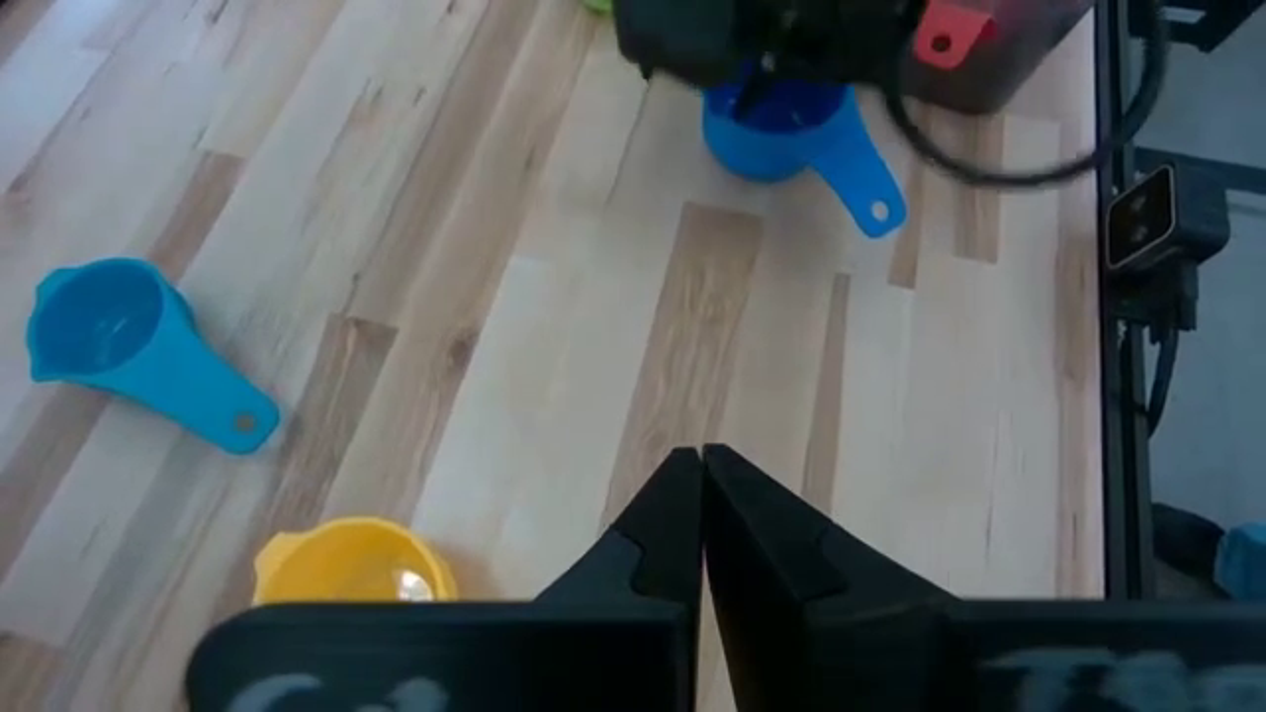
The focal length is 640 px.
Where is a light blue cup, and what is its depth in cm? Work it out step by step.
Position in the image: (115, 343)
Edges: (35, 301), (243, 377)
Size in the image = √((243 − 35)² + (377 − 301)²) = 221 px
Physical size ≈ 11.2 cm
Distance from the camera = focal length × physical size / size in the image = 640 × 11.2 / 221 = 32.4 cm
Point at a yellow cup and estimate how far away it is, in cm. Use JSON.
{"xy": [359, 560], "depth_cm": 28.4}
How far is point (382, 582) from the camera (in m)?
0.294
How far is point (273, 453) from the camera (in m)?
0.320
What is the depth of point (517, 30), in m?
0.424
